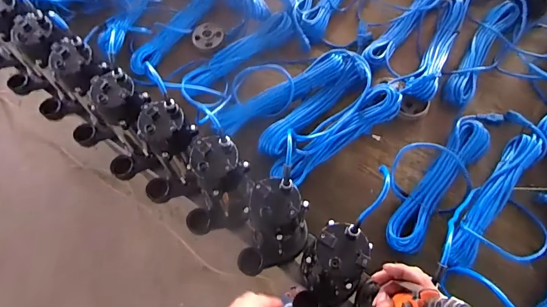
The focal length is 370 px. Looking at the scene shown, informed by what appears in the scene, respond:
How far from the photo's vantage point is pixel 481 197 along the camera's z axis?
2.577 feet

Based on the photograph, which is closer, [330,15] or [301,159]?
[301,159]

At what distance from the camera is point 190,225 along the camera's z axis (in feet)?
2.716

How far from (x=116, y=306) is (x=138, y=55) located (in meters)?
1.219

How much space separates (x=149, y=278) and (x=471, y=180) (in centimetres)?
139.8

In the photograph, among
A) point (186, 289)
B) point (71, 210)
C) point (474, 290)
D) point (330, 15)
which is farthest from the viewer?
point (71, 210)

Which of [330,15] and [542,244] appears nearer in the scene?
[542,244]

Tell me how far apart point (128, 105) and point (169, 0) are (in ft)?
1.911

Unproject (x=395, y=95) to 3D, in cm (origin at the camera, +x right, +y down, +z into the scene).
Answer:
(28.2, -13.5, 84.2)

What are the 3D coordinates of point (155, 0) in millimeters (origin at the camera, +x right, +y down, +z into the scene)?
(-356, -461, 1105)

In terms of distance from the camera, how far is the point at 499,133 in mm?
913

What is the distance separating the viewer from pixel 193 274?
1621 mm

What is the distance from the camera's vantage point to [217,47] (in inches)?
40.03

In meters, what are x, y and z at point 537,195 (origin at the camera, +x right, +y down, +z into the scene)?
(0.593, 0.094, 0.821)

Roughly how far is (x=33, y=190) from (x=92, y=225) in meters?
0.498

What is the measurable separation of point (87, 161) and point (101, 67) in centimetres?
112.5

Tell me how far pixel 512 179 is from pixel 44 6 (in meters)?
1.332

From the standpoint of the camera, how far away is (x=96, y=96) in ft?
2.328

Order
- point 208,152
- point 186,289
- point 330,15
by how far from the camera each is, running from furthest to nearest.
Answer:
1. point 186,289
2. point 330,15
3. point 208,152

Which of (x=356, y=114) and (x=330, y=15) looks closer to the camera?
(x=356, y=114)

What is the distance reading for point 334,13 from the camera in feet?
3.398

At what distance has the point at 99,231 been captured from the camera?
5.768 feet

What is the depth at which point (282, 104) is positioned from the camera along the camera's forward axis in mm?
904
